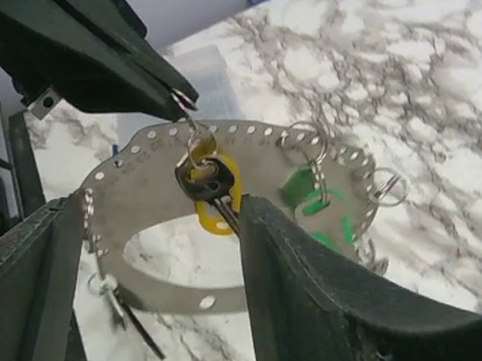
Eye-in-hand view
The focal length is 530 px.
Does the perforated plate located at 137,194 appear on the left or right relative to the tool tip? left
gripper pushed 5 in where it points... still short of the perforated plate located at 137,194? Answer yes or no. no
